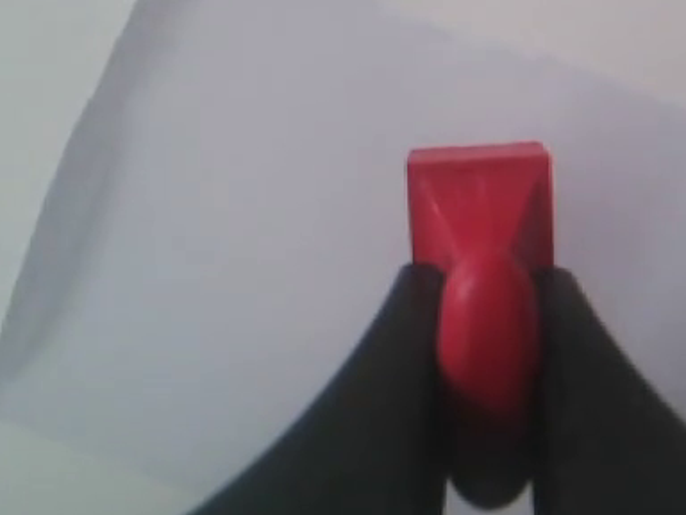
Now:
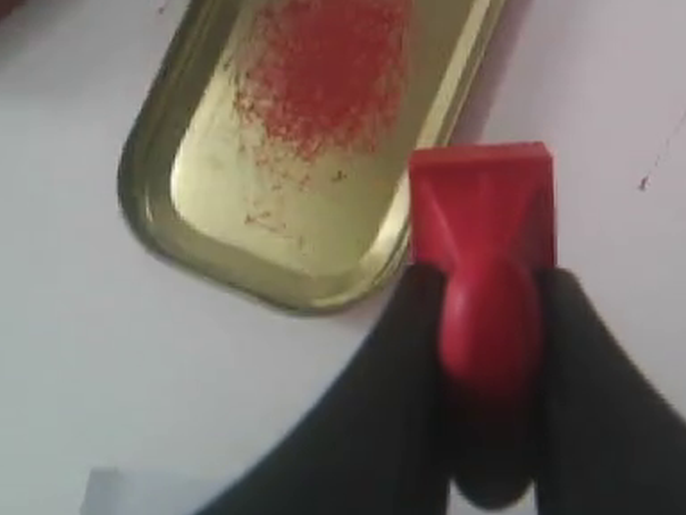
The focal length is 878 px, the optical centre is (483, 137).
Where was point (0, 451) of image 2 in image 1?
out of view
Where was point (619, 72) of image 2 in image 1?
out of view
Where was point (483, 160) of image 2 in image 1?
moved
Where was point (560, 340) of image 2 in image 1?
on the gripper
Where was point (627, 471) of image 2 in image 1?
on the gripper
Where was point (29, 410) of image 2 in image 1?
out of view
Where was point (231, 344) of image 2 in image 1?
out of view
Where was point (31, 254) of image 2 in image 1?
out of view
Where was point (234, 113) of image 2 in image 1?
out of view
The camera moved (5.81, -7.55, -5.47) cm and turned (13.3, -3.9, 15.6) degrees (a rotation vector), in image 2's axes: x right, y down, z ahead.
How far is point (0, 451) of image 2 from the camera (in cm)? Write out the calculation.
In image 1: out of view, so can't triangulate
Depth ≈ 25.2 cm
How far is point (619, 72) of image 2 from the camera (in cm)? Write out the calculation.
In image 1: out of view, so can't triangulate
Depth ≈ 26.3 cm
